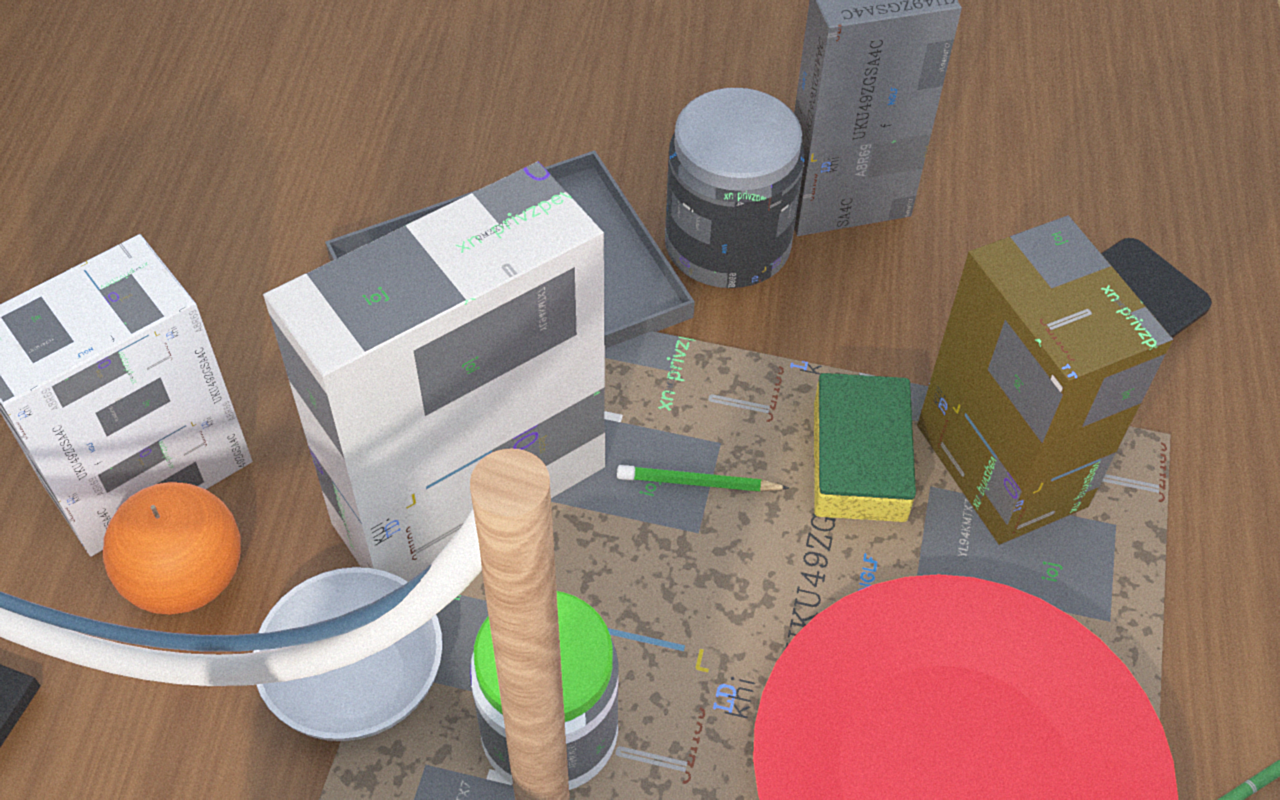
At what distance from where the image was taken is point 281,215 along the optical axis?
1.018 metres

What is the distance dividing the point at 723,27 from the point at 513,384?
0.476 meters

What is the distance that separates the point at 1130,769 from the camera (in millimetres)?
778

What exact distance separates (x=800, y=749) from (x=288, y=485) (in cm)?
34.2

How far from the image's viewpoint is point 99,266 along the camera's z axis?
790 millimetres

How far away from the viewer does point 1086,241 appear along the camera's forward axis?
79.2cm

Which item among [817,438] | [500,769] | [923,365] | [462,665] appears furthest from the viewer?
[923,365]

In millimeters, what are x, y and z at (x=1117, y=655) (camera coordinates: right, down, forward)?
(268, 143, 833)

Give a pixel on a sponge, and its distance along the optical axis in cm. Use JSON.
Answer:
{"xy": [863, 447], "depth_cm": 87.3}

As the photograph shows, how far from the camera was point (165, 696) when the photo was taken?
0.812 meters

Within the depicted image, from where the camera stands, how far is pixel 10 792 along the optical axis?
779 mm

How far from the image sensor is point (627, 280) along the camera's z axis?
0.986m

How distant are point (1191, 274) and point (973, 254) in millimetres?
291

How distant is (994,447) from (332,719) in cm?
39.5

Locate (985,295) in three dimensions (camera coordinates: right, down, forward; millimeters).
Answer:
(183, -55, 787)

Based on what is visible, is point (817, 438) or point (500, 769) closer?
point (500, 769)

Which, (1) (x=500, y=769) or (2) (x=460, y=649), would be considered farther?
(2) (x=460, y=649)

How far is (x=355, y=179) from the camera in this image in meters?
1.039
